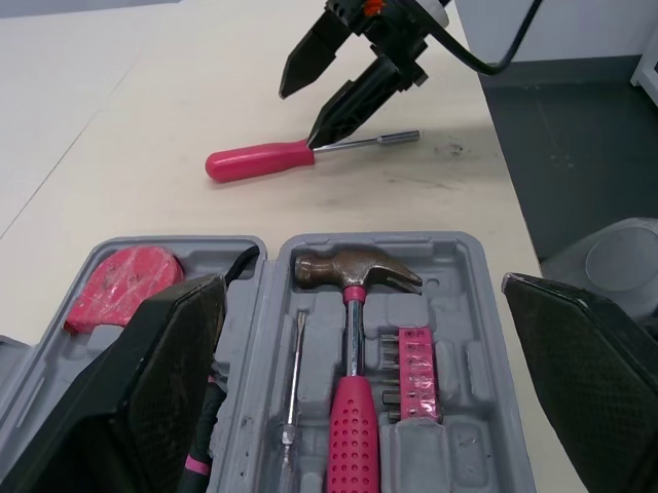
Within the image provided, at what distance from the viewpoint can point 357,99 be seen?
27.4 centimetres

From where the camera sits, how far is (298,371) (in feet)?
0.666

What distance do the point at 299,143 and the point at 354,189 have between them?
62 mm

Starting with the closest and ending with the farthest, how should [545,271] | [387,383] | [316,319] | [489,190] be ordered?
1. [387,383]
2. [316,319]
3. [489,190]
4. [545,271]

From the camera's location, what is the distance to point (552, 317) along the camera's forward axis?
0.080 m

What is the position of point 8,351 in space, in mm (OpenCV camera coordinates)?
(-170, 55, 210)

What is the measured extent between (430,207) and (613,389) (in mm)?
225

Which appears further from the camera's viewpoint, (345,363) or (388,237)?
(388,237)

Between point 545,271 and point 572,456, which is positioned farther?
point 545,271

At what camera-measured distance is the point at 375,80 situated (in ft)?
0.868

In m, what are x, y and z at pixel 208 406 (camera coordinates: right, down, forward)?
(-0.059, 0.076, 0.193)

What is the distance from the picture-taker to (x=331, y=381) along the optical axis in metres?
0.197

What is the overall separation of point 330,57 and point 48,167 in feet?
0.937

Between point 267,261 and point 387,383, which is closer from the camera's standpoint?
point 387,383

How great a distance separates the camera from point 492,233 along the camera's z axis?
26.2cm

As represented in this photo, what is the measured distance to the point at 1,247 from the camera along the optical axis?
12.38 inches

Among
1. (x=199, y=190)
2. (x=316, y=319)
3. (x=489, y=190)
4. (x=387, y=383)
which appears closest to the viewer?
(x=387, y=383)

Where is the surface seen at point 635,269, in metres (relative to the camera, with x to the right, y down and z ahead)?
(0.227, 0.017, 0.300)

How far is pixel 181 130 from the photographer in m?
0.384

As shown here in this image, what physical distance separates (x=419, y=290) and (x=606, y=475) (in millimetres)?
164

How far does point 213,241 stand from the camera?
0.261 m

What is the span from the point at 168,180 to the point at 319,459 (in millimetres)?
256

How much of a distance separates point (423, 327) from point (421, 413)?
43mm
